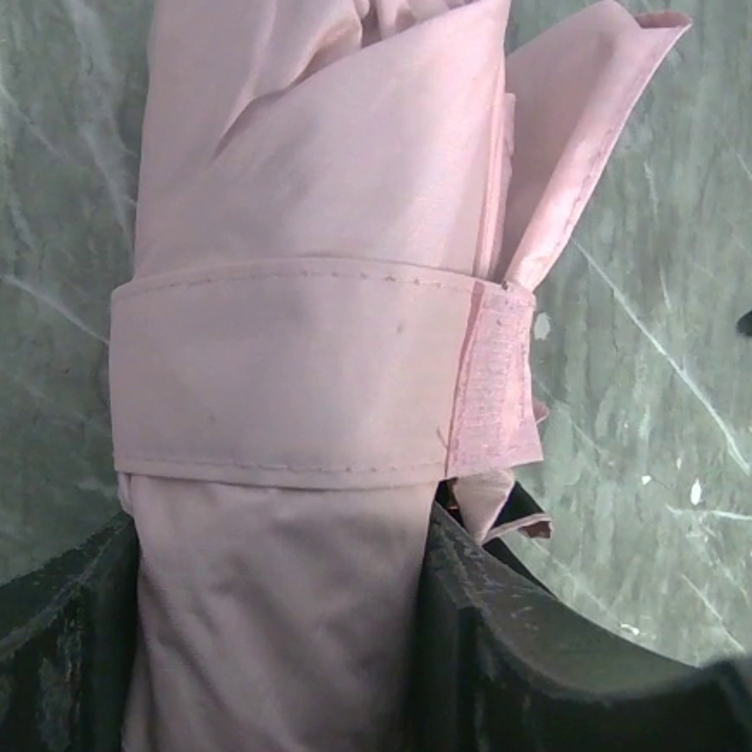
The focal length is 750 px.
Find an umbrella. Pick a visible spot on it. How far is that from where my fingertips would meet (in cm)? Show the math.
Where the fingertips would meet: pixel (286, 506), depth: about 14.9 cm
Umbrella: pixel (313, 225), depth: about 9.8 cm
Forward = object depth - fingertip depth = 9.8 - 14.9 = -5.1 cm
Right of the fingertips: about 0.6 cm
Down from the fingertips: about -4.3 cm
Distance = sqrt(forward^2 + right^2 + down^2) = sqrt((-5.1)^2 + 0.6^2 + (-4.3)^2) = 6.7 cm
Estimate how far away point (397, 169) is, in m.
0.10
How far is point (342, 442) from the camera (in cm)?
10.0
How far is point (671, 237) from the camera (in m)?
0.23
